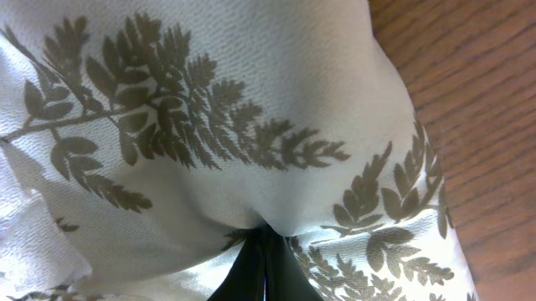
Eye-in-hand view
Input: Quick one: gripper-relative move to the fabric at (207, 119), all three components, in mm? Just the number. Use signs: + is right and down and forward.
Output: -15, -48, -3
